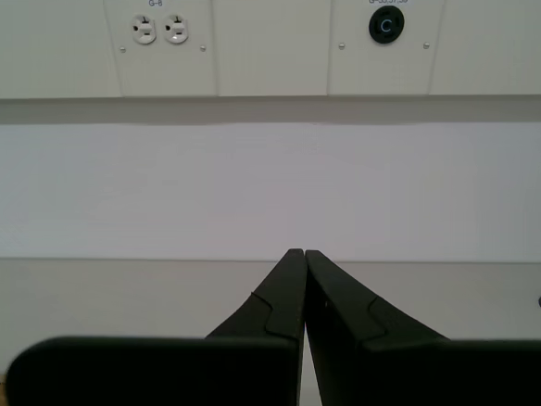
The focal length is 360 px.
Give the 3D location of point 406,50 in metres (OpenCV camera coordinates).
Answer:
(0.173, -0.194, 0.449)

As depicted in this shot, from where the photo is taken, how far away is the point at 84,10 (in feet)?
1.461

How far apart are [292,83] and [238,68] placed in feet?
0.244

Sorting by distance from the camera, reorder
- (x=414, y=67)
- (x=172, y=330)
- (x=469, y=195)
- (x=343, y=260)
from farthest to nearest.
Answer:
(x=343, y=260) → (x=469, y=195) → (x=172, y=330) → (x=414, y=67)

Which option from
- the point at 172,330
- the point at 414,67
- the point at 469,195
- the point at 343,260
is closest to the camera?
the point at 414,67

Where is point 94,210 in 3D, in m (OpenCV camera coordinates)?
(-0.318, 0.014, 0.641)

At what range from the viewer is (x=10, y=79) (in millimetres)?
492

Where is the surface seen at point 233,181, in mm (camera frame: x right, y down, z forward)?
(-62, -37, 606)

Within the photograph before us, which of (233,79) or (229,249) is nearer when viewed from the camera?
(233,79)

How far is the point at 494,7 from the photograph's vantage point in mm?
423

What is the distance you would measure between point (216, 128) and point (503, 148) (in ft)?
1.507

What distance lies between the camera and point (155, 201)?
629 millimetres

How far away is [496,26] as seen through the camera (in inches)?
17.01

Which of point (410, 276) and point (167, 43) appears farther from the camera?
point (410, 276)

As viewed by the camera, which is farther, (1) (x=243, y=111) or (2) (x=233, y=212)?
(2) (x=233, y=212)

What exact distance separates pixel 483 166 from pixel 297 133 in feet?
1.009

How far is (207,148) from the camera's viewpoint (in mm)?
583

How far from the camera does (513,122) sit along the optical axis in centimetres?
54.4

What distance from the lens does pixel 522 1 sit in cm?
41.9

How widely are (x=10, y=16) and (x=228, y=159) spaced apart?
1.124ft

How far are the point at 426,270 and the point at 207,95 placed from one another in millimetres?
468

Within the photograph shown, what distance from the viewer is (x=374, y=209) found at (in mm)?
616

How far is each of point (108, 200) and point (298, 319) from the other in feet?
2.095
